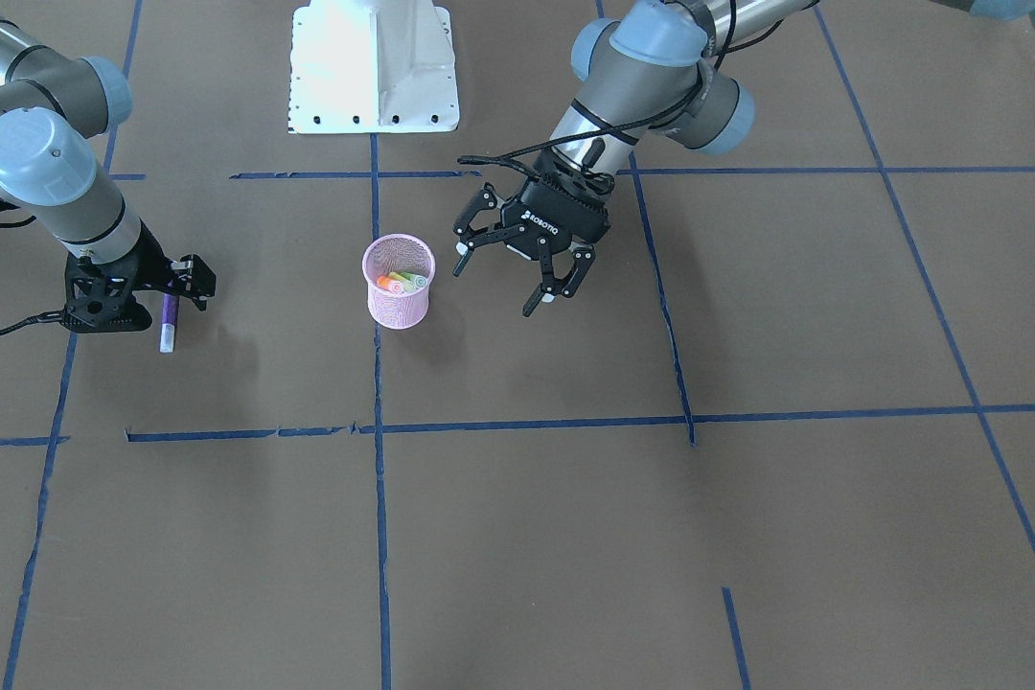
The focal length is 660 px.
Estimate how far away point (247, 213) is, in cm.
95.9
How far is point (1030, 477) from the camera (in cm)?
84.5
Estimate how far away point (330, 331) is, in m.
0.885
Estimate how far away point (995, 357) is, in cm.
91.9
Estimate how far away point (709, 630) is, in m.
0.749
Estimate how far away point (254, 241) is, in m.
0.934
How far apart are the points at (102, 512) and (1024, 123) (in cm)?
153.3
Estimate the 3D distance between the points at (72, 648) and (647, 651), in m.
0.635
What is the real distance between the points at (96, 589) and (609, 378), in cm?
67.3
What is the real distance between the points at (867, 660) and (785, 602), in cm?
10.4
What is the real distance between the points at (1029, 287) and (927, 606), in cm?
52.8
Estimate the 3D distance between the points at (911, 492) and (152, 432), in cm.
95.3
